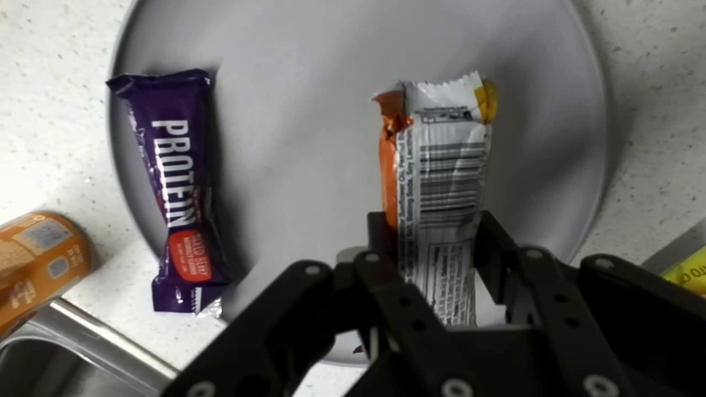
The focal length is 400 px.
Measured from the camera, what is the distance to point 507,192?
224 mm

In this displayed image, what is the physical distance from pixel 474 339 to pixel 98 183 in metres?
0.255

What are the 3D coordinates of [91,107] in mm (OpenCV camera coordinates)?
(-156, -51, 237)

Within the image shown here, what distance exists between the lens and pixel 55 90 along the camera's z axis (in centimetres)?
23.5

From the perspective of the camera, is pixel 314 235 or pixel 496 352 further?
pixel 314 235

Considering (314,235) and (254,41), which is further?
(314,235)

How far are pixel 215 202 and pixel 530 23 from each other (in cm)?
19.7

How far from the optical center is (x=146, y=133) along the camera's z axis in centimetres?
20.8

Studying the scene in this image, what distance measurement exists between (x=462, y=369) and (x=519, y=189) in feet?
0.552

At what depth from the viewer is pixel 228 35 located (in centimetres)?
21.1

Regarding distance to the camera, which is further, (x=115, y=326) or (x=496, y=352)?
(x=115, y=326)

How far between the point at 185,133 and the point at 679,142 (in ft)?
0.844

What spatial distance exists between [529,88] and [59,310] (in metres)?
0.349

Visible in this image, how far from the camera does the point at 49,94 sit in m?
0.237

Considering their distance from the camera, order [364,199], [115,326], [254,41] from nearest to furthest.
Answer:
[254,41], [364,199], [115,326]

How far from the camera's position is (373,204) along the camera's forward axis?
0.236 m

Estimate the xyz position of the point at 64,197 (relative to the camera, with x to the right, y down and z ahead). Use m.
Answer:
(-0.191, 0.002, 0.262)

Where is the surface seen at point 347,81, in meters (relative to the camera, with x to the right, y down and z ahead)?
(-0.005, -0.059, 0.212)

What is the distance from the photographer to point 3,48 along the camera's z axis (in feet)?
0.753

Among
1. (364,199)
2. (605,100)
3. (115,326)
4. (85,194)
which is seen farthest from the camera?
(115,326)

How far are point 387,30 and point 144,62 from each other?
130 millimetres

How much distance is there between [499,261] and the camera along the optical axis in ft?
0.436

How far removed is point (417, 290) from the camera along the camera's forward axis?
0.330 ft
